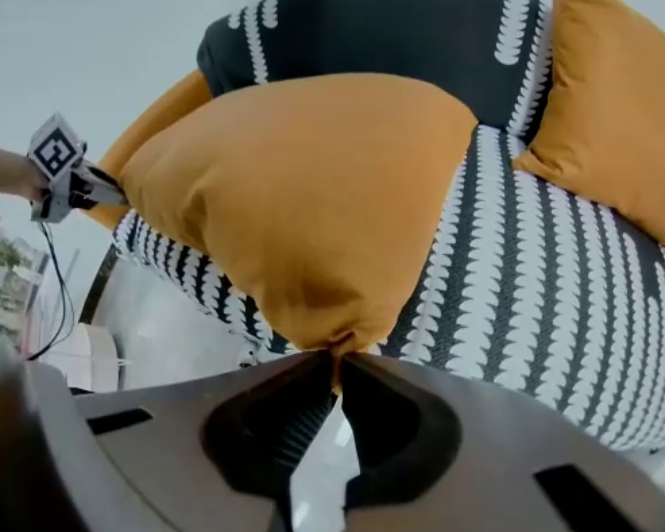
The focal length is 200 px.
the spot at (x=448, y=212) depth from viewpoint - 256 mm
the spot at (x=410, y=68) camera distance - 292 mm
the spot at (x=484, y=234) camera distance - 229 mm
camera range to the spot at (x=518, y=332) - 180 mm
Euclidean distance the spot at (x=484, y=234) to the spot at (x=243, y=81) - 707 mm
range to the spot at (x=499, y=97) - 256 mm
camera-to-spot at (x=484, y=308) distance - 202 mm
